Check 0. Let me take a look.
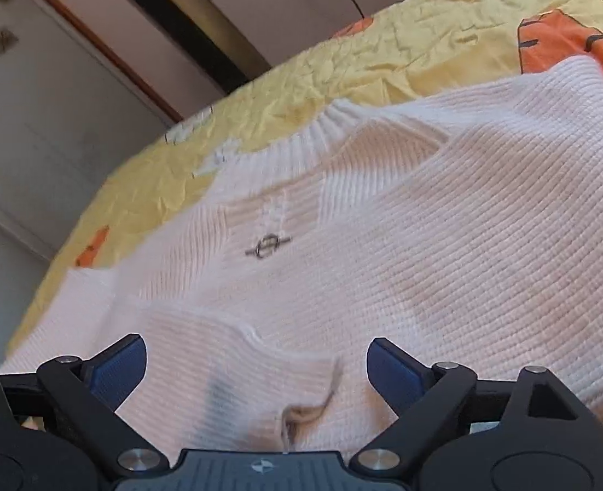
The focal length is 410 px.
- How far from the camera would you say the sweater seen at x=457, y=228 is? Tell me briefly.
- 183 mm or so.
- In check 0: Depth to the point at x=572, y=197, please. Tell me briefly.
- That's 138 mm.
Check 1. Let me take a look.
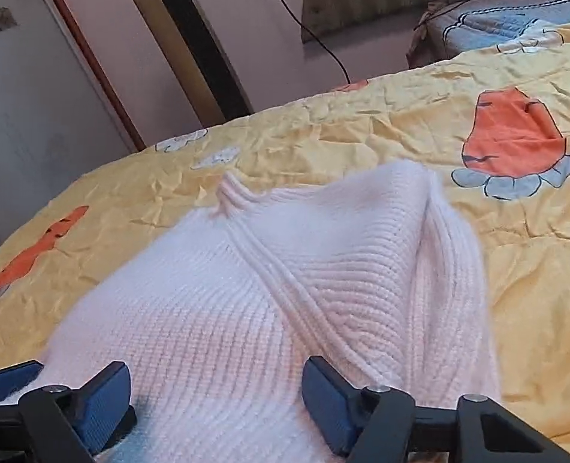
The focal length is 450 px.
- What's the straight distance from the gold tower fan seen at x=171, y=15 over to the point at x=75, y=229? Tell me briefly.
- Around 598 mm, point to point.
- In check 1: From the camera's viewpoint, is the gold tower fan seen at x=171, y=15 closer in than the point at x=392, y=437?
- no
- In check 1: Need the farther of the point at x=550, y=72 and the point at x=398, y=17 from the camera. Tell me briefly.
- Probably the point at x=398, y=17.
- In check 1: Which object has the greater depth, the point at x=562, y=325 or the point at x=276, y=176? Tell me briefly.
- the point at x=276, y=176
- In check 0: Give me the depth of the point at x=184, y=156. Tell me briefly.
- The depth is 526 mm.
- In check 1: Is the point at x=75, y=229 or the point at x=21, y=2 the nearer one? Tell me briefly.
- The point at x=75, y=229, I think.
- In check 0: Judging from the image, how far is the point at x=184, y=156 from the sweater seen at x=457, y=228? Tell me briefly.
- 428 mm
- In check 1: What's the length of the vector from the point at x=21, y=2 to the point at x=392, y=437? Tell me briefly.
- About 1631 mm apart.
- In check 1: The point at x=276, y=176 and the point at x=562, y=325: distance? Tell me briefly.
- The distance is about 315 mm.
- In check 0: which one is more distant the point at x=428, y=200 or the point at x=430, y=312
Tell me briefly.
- The point at x=428, y=200 is further away.
